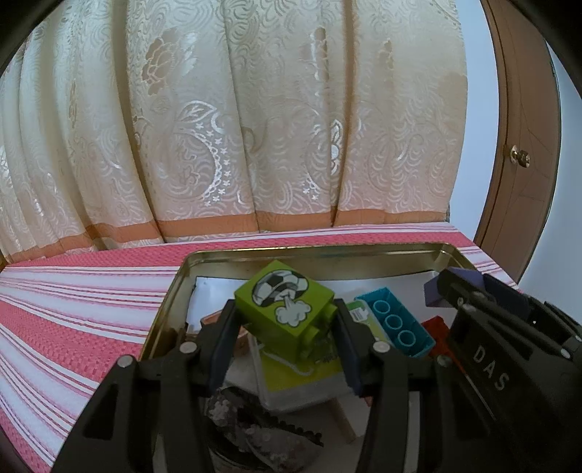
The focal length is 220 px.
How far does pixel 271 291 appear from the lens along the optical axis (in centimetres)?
10.3

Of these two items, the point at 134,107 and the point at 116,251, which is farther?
the point at 116,251

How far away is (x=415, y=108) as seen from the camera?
0.232 m

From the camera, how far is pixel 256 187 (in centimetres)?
30.4

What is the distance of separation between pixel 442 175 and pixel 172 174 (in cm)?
43.7

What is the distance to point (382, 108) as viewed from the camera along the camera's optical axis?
22.8 cm

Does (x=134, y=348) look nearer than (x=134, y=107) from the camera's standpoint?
Yes

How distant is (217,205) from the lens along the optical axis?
0.300m

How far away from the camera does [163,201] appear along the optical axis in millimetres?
285

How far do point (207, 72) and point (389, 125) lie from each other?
24.5 cm

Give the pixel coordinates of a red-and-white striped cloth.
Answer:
(72, 309)

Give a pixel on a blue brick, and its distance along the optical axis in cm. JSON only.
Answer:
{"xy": [394, 320], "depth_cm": 13.7}

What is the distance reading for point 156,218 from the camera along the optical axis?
11.87 inches

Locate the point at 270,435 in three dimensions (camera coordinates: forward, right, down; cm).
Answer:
(8.4, -0.7, 9.6)

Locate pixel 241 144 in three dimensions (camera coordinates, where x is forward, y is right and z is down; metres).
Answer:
(0.254, -0.054, -0.132)

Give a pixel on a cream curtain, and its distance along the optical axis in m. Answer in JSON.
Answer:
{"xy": [236, 127], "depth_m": 0.239}

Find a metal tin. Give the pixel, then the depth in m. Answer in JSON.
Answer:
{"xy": [175, 290], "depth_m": 0.162}

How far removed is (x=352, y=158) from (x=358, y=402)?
0.901 ft

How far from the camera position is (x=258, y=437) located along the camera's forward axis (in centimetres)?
8.2

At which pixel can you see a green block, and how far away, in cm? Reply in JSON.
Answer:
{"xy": [286, 309], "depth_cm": 9.6}

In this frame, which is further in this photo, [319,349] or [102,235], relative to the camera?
[102,235]

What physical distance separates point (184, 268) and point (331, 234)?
0.217 m
